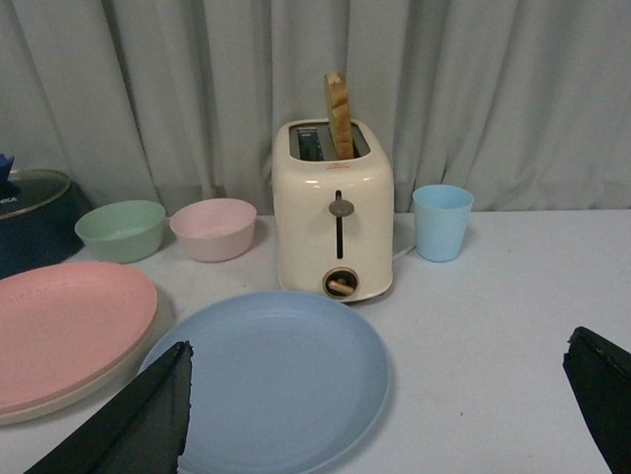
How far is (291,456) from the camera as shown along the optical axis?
358mm

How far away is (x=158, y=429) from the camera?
8.3cm

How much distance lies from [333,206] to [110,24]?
0.399 metres

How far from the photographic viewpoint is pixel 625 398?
0.263 ft

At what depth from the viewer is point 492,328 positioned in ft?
1.610

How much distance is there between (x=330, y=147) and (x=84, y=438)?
1.611 feet

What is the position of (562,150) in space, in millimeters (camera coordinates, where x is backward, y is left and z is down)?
(-651, -357, -125)

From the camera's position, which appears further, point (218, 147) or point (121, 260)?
point (218, 147)

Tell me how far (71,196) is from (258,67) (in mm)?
320

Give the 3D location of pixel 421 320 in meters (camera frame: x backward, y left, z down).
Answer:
(-0.506, -0.118, 0.093)

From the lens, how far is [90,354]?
466 mm

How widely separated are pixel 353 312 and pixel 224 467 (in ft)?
0.626

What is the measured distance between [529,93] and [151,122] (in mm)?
521

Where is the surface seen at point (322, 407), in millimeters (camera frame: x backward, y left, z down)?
(-398, -6, 149)

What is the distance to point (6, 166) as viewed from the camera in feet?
1.963

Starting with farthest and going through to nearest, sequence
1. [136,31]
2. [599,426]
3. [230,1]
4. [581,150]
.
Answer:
[581,150], [136,31], [230,1], [599,426]

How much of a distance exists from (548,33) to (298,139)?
0.342 meters

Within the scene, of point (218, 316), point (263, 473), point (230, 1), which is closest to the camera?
point (263, 473)

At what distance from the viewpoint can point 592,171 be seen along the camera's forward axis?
670 millimetres

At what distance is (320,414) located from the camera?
39.1cm

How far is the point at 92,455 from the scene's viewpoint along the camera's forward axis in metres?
0.068

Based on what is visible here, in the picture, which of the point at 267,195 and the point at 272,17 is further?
the point at 267,195
